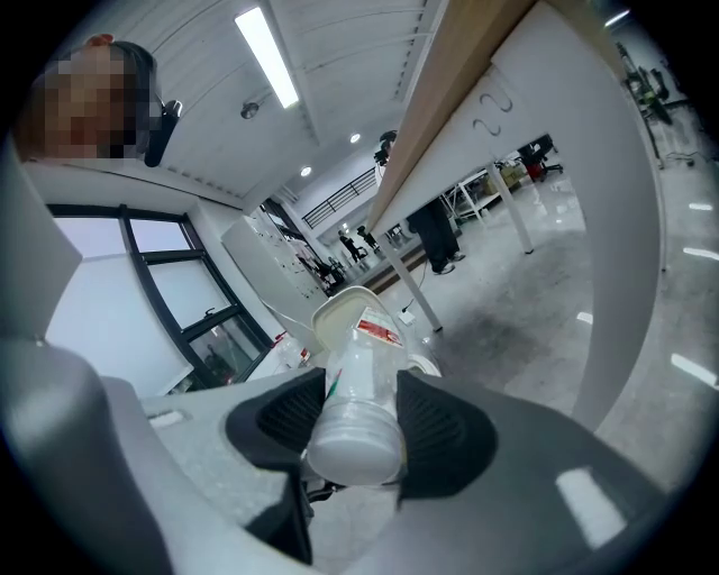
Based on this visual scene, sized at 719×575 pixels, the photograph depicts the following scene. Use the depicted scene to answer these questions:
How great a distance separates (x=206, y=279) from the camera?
1.61 m

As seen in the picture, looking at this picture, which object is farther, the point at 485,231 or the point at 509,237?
the point at 485,231

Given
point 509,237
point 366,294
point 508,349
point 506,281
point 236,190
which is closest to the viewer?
point 366,294

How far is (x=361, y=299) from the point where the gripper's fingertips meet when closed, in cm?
28.6

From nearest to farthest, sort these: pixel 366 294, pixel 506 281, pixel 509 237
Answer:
1. pixel 366 294
2. pixel 506 281
3. pixel 509 237

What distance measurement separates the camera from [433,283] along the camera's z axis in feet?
5.37

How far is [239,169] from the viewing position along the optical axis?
2.00 m

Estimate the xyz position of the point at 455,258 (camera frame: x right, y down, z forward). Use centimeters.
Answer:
(103.3, -30.8, 168.8)

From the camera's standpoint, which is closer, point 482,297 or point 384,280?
point 482,297

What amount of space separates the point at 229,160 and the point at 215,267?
5.160ft

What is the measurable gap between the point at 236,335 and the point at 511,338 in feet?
7.99

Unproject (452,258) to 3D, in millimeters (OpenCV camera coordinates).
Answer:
(1007, -311, 1715)

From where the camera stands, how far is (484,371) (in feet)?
1.89

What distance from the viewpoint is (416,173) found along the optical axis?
0.580 ft

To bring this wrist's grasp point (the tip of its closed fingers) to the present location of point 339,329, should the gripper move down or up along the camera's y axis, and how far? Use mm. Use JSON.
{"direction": "down", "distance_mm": 53}

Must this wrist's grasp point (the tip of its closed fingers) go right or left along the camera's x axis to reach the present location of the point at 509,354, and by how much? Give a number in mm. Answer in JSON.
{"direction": "right", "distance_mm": 633}

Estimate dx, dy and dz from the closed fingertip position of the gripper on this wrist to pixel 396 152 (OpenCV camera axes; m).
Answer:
(0.047, -0.205, 0.053)

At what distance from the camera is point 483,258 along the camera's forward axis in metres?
1.33

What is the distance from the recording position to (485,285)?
3.371 ft

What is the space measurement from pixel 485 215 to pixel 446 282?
1.89m

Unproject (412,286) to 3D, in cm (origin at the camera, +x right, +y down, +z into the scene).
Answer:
(29.7, -0.1, 93.6)

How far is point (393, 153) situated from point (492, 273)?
1315mm

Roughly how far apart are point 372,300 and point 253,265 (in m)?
1.87

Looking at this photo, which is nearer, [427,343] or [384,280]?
[427,343]

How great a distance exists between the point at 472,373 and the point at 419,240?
252.2 centimetres

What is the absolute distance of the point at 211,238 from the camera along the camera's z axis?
1.66m

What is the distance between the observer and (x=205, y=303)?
144.4 centimetres
